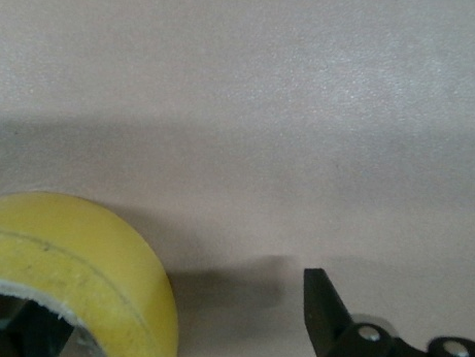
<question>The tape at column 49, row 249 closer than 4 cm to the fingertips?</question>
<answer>Nope.</answer>
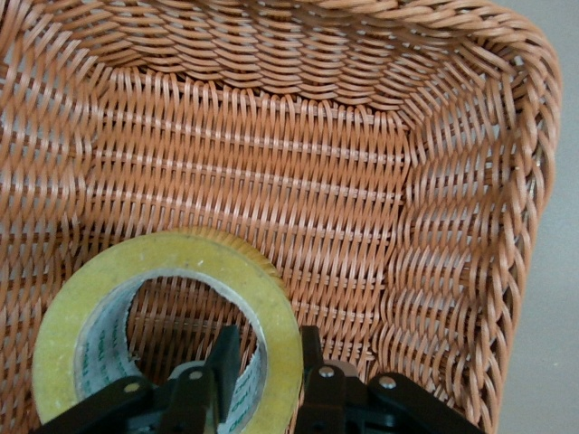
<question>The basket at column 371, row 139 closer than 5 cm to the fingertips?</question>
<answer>Nope.</answer>
